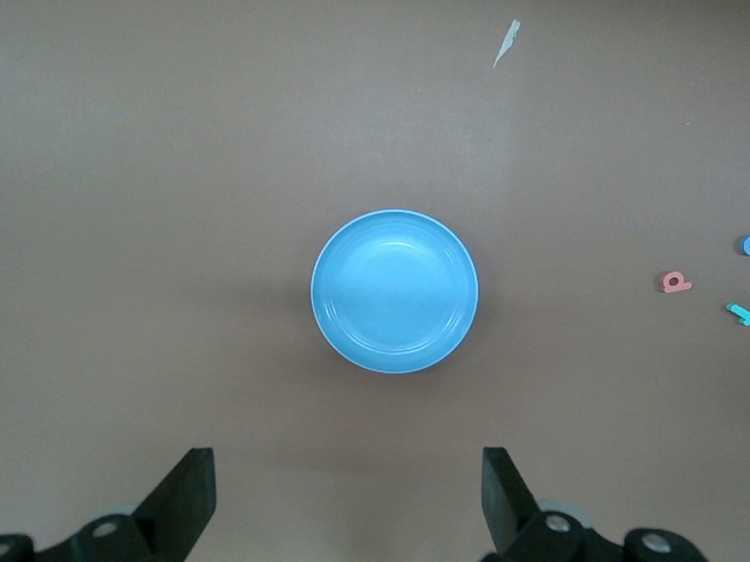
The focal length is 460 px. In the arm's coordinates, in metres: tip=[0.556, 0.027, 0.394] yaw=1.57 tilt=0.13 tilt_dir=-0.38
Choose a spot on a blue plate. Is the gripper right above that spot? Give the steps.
Blue plate: at (394, 287)
Going straight down, the gripper lands at: (385, 270)
Gap right in the image ≈ 0.010 m
Gap up in the image ≈ -0.021 m
Image right, in the arm's axes = (cos(yaw), sin(yaw)) = (cos(1.57), sin(1.57)) = (0.001, 1.000)
Image up, in the arm's axes = (-sin(yaw), cos(yaw)) = (-1.000, 0.001)
Move = gap right × image right + gap up × image up = 0.010 × (0.001, 1.000) + (-0.021) × (-1.000, 0.001) = (0.021, 0.010) m
Goal = tip + move = (0.556, 0.027) + (0.021, 0.010) = (0.577, 0.037) m
Distance to move = √(0.021² + 0.010²) = 0.023 m
Lined up (within 0.02 m)? 0.023 ≥ 0.02, so no
